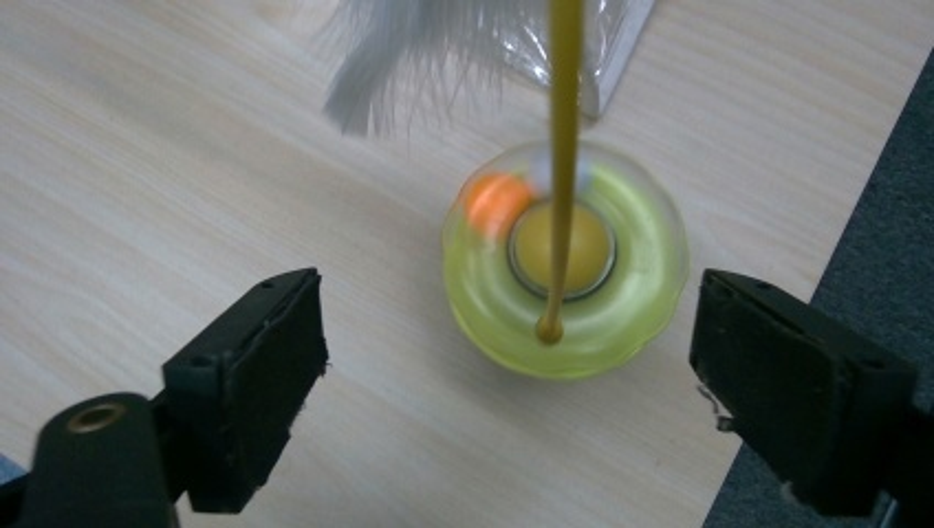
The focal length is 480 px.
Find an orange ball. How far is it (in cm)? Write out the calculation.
Pixel: (496, 192)
Opposite edges: (476, 229), (513, 174)
Size in the image = √((513 − 476)² + (229 − 174)²) = 66 px
True size ≈ 2.4 cm
Distance = focal length × true size ÷ size in the image = 480 × 2.4 ÷ 66 = 17.5 cm
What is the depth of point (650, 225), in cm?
16.9
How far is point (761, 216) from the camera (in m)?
0.221
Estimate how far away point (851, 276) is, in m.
0.842
